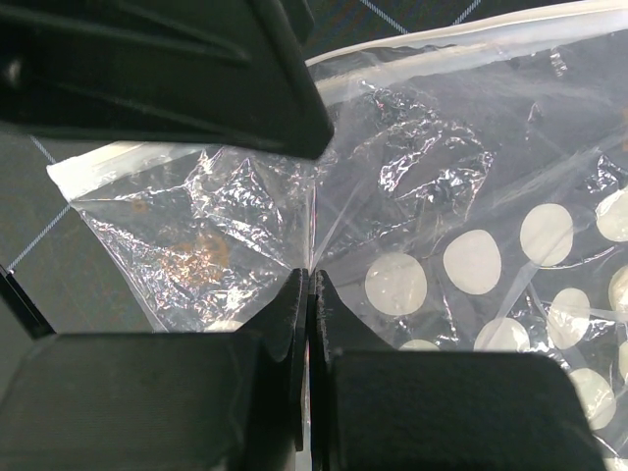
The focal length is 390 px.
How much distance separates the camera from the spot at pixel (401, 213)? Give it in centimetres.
It's 21.2 cm away.
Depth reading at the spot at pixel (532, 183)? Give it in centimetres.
Roughly 20.9 cm.
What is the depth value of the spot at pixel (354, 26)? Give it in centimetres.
Roughly 23.9 cm.
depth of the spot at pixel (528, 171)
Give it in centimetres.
About 21.1 cm.
